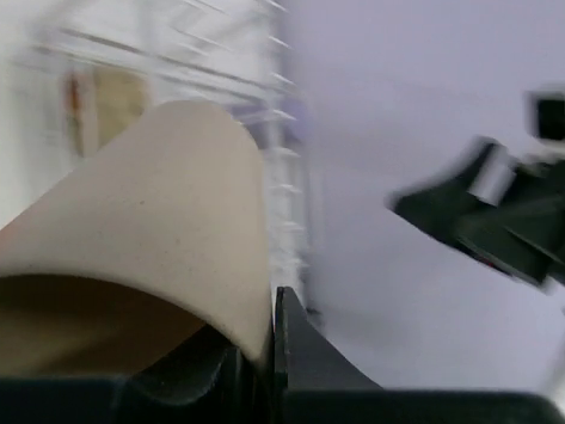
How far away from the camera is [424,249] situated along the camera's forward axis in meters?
0.852

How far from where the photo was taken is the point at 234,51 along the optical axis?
0.802m

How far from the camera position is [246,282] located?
4.31 inches

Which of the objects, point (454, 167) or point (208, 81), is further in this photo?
point (454, 167)

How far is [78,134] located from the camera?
548 mm

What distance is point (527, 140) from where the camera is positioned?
2.408ft

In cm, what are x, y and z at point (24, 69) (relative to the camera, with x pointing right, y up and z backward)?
(-28.4, 15.6, -52.1)

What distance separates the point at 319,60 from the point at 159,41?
381mm

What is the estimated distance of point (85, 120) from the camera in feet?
1.725

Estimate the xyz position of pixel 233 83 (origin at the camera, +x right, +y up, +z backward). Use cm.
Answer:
(-8.1, 21.4, -79.3)

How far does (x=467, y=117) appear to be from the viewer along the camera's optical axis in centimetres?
78.7

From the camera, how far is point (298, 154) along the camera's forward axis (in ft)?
3.079

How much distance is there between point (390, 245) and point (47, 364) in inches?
31.75

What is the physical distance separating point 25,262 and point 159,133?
0.252 feet

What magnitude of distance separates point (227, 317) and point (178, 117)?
0.331ft

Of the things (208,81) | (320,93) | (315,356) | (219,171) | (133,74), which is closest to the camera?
(315,356)

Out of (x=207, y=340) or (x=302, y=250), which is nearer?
(x=207, y=340)

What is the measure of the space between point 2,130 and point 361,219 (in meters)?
0.632

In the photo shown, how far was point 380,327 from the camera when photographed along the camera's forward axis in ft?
3.022

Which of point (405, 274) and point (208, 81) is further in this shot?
point (405, 274)

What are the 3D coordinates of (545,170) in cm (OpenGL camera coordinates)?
(21.3, 3.4, -37.7)

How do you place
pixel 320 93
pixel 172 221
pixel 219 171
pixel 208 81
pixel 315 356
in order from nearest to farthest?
pixel 315 356 < pixel 172 221 < pixel 219 171 < pixel 208 81 < pixel 320 93

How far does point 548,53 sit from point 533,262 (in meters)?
0.521
